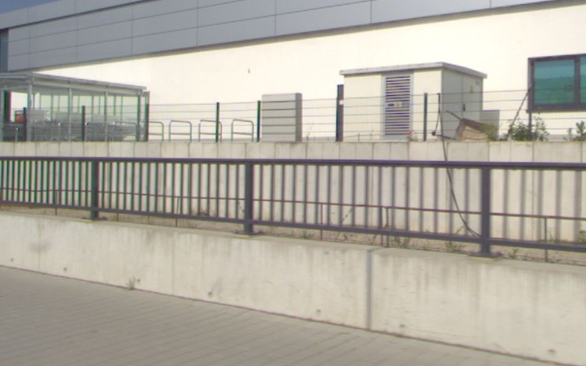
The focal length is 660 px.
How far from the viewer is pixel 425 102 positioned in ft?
52.9

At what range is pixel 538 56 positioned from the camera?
17596 mm

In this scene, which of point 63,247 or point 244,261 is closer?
point 244,261

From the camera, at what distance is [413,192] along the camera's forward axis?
50.2 feet

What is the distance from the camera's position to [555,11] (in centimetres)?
1727

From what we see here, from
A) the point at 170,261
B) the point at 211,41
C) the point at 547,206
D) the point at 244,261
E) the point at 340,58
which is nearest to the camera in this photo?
the point at 244,261

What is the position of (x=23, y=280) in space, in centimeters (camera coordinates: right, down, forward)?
(-298, 103, 789)

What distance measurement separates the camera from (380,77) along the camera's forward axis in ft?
55.9

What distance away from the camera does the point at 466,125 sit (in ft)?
48.8

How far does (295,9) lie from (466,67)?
7.07 m

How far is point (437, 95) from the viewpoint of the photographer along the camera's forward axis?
15.9 m

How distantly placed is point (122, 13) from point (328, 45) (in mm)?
11822

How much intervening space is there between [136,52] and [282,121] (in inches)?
540

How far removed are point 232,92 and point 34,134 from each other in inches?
312

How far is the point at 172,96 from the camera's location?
92.2ft

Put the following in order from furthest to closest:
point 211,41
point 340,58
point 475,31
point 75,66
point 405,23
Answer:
point 75,66, point 211,41, point 340,58, point 405,23, point 475,31

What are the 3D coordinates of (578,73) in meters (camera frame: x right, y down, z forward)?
(7.71, -2.85, 17.04)

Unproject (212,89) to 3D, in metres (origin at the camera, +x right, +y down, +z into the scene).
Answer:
(-3.13, -3.55, 26.50)

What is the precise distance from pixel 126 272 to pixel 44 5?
98.4 ft

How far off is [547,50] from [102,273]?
554 inches

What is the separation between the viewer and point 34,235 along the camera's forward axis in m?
8.53

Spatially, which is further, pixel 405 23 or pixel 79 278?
pixel 405 23

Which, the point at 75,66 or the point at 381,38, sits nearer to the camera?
the point at 381,38
